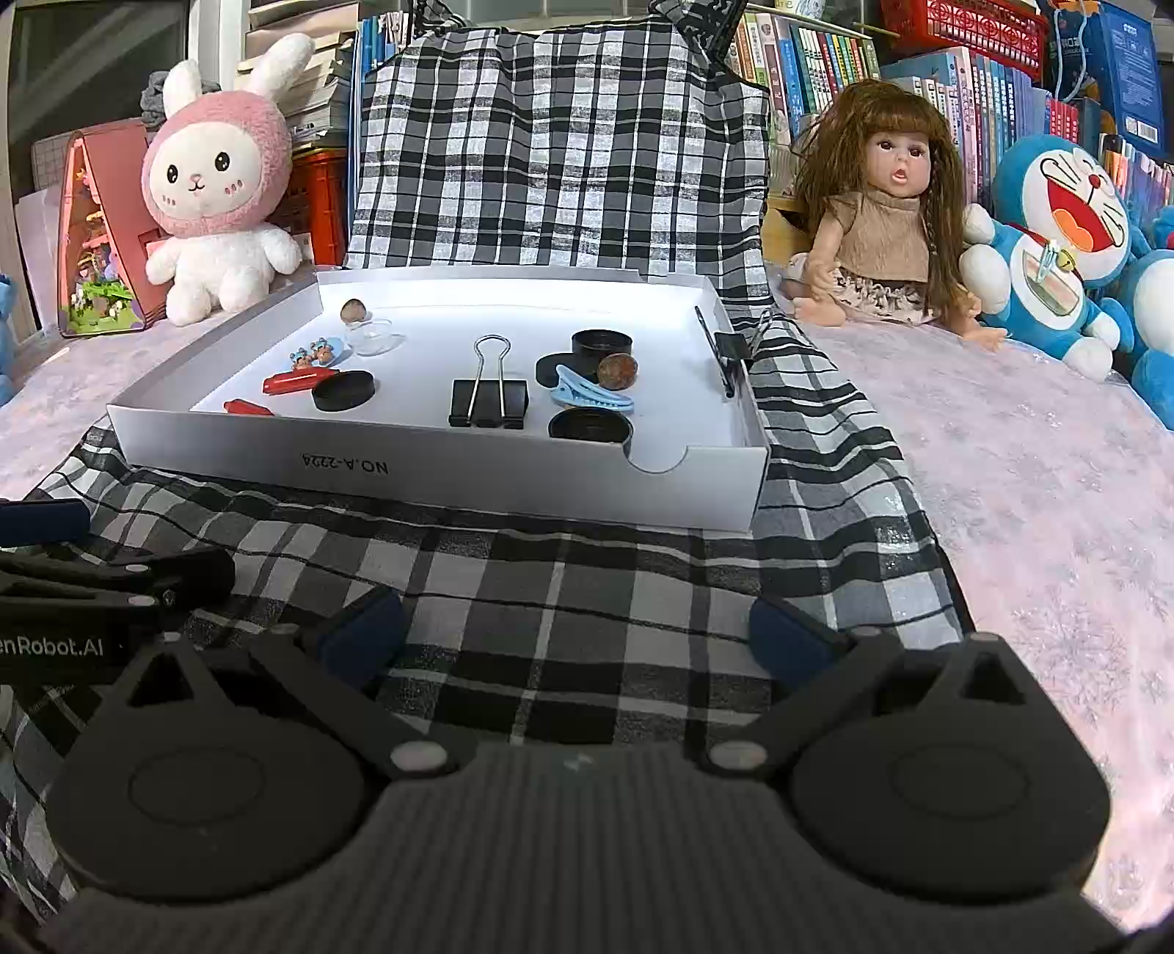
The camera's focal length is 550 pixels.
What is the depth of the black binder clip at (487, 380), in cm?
25.1
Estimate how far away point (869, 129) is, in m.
0.342
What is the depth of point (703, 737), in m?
0.121
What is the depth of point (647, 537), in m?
0.181
